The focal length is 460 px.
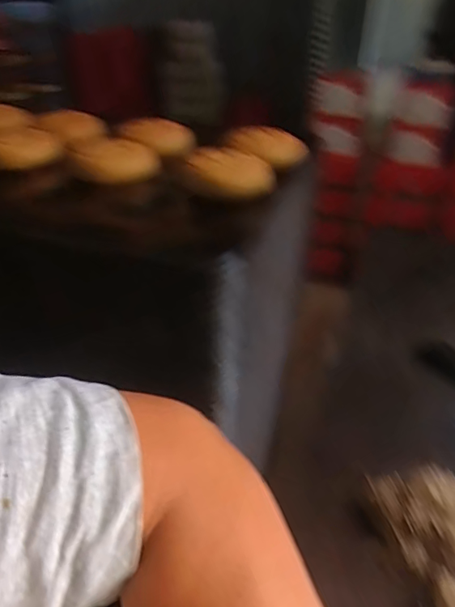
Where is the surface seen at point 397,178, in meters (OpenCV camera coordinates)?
(0.795, -0.584, 2.147)

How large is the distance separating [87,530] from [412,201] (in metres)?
2.423

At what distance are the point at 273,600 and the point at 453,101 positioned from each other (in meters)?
2.384

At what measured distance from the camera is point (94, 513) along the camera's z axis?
16.5cm

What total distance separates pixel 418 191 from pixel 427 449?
1707 millimetres

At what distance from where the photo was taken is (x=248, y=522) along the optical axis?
0.610 feet

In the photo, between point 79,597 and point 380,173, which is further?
point 380,173

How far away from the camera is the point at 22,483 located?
0.158m

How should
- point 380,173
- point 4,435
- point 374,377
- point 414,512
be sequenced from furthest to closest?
point 380,173 → point 374,377 → point 414,512 → point 4,435

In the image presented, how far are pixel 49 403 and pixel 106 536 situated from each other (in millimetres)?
55

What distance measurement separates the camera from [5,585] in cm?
15.0

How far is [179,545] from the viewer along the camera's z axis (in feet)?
0.568

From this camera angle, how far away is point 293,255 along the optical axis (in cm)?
59.5

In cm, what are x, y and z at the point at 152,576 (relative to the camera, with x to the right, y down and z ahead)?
(-2.8, 10.1, 17.1)

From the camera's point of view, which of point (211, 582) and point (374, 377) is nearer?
point (211, 582)

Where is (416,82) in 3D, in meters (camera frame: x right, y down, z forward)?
(0.877, -1.027, 2.133)

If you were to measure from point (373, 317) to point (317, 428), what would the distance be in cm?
35.9

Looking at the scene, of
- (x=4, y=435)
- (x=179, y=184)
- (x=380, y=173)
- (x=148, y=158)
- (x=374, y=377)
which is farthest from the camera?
(x=380, y=173)

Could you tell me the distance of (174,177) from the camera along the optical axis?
534 mm

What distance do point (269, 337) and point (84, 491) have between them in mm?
437

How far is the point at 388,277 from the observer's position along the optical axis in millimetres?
1235

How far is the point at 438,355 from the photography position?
3.093ft

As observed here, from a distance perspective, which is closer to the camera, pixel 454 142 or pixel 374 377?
pixel 374 377
